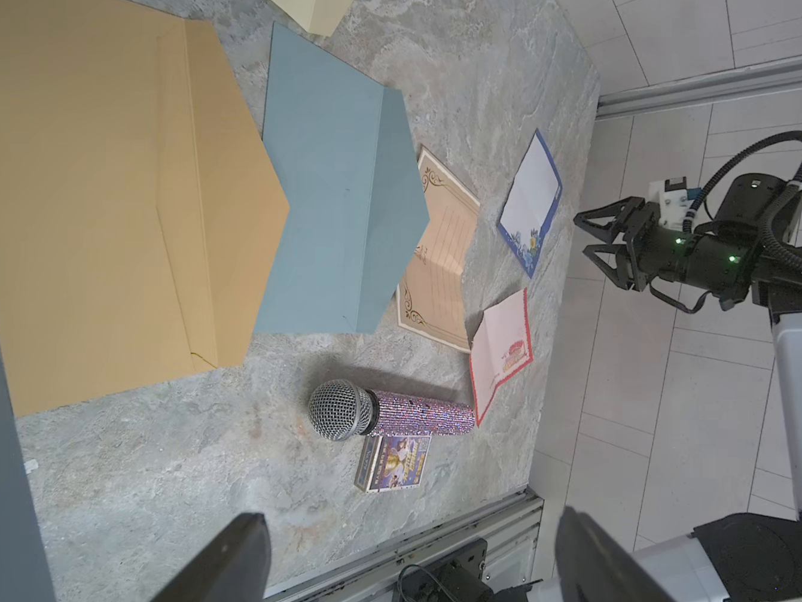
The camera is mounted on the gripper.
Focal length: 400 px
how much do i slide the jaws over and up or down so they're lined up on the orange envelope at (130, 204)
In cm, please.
left: 17 centimeters / up: 3 centimeters
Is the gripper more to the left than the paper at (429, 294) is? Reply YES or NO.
YES
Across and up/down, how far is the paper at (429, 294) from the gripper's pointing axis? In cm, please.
right: 2 centimeters / down: 10 centimeters
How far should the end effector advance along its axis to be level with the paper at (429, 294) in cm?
33 centimeters
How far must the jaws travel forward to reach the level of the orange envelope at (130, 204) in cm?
18 centimeters
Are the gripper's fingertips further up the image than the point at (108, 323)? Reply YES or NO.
NO
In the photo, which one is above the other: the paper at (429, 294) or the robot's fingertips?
the paper at (429, 294)
